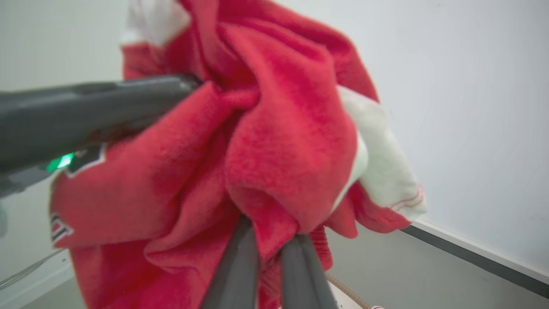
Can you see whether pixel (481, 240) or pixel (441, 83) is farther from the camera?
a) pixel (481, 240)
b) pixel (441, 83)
a)
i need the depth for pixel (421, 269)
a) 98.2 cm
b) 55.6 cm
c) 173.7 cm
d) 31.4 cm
b)
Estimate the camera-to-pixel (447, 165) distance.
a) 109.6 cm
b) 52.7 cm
b)
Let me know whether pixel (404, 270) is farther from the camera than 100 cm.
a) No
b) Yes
a)
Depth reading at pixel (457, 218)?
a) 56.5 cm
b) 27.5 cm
a)
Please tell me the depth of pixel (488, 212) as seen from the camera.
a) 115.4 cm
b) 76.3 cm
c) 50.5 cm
c)
